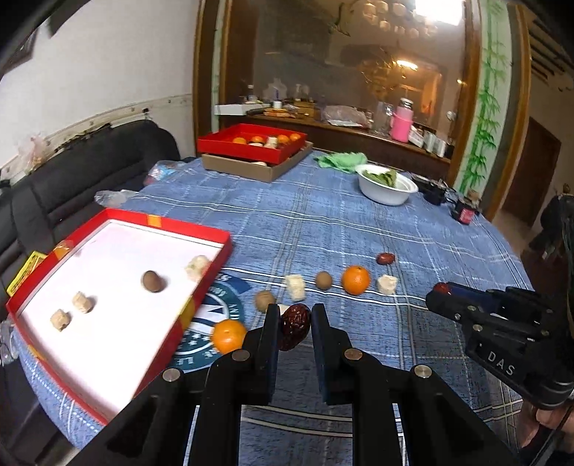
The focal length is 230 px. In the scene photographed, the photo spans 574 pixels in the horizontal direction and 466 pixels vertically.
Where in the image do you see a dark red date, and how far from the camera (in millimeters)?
[295,326], 118 millimeters

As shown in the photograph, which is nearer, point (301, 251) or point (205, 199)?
point (301, 251)

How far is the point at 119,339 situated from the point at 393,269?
13.79 inches

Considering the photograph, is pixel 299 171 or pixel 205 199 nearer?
pixel 205 199

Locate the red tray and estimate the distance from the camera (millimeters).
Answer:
[193, 228], 302 millimeters

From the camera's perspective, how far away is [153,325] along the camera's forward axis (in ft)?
0.608

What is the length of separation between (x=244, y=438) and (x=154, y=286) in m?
0.177

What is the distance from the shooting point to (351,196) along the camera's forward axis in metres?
0.483

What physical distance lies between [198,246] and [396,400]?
0.294 metres

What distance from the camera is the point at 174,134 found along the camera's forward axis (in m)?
1.390

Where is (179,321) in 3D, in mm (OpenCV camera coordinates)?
(-98, 78, 176)

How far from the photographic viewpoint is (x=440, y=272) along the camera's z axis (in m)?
0.294

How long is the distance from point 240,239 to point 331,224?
153 millimetres

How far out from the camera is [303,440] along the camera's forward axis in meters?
0.119

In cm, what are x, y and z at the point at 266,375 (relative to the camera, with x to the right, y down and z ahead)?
(-0.7, 4.9, 6.8)

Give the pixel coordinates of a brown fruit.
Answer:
[152, 281]

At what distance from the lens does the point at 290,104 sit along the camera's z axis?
41.81 inches

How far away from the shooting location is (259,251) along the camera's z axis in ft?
1.012

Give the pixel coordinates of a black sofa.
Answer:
(68, 184)

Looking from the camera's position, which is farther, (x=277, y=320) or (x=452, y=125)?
(x=452, y=125)

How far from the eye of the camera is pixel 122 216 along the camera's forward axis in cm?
31.9
